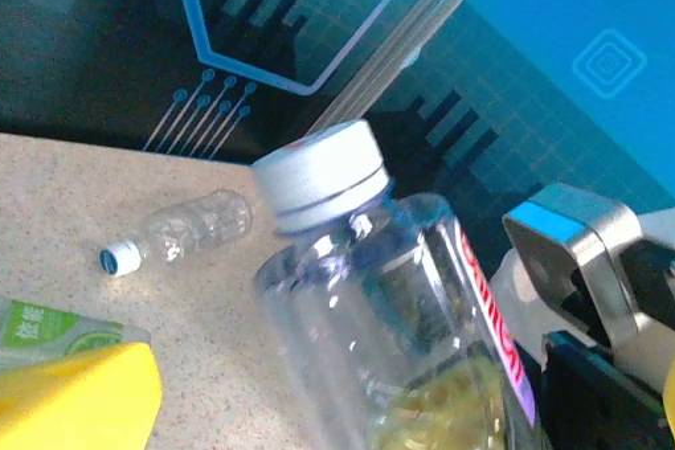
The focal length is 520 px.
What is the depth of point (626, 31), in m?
0.682
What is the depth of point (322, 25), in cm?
71.2
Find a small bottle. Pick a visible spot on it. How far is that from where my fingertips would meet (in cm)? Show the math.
Where the fingertips would meet: at (410, 373), depth: about 9.3 cm
Small bottle: at (211, 221), depth: about 54.3 cm
Ahead = object depth - fingertip depth = 54.3 - 9.3 = 45.0 cm
Right of the fingertips: about -20.5 cm
Down from the fingertips: about 0.5 cm
Total distance = sqrt(ahead^2 + right^2 + down^2) = sqrt(45.0^2 + (-20.5)^2 + 0.5^2) = 49.5 cm
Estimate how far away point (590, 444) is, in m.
0.167
